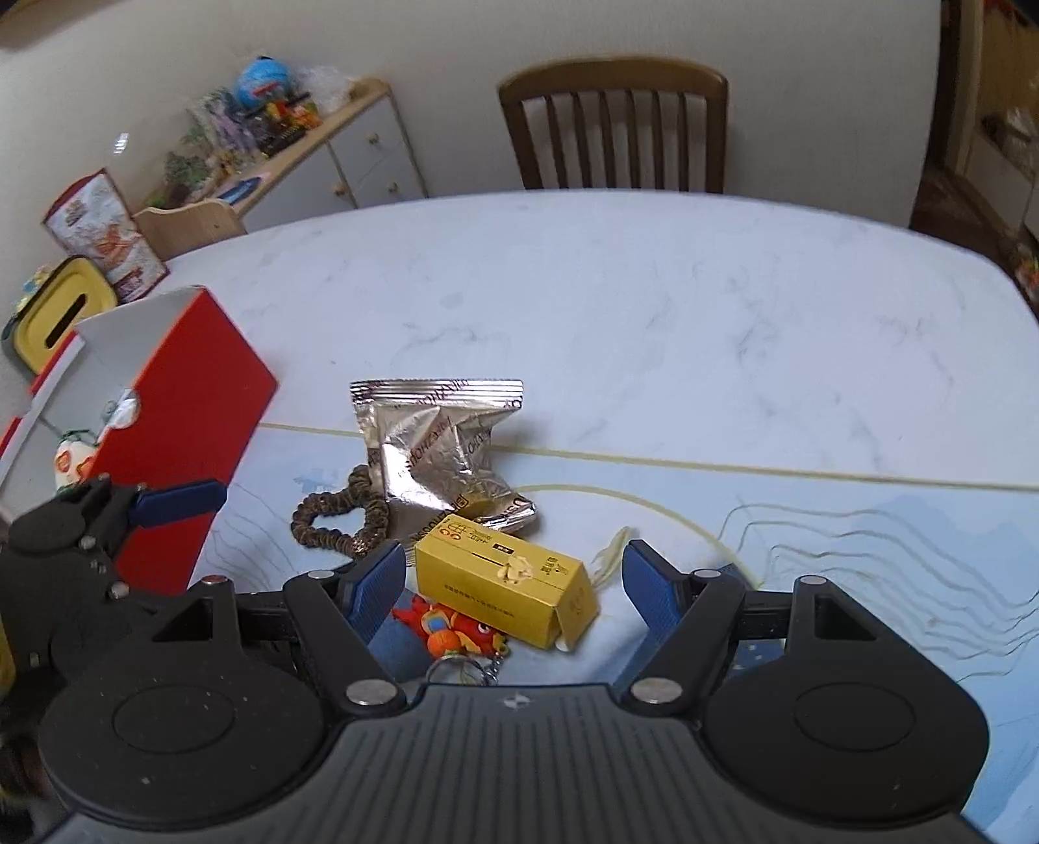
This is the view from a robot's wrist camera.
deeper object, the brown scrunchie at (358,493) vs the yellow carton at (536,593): the brown scrunchie
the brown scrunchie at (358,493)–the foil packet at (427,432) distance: 0.049 m
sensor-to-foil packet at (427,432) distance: 0.239 m
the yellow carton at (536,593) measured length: 0.086 m
